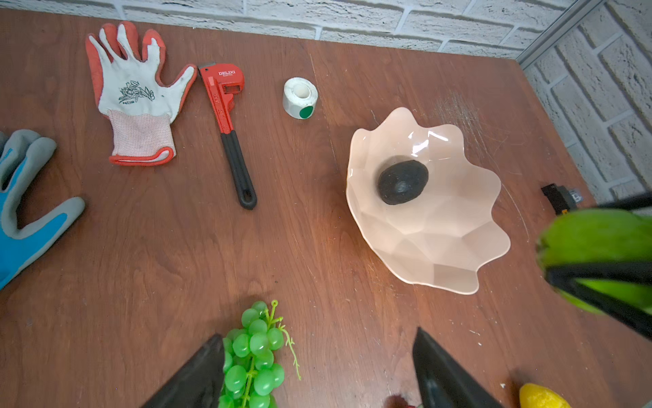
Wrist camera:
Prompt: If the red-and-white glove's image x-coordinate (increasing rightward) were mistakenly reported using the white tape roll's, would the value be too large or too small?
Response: Too large

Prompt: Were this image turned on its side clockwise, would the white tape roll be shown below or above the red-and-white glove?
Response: Below

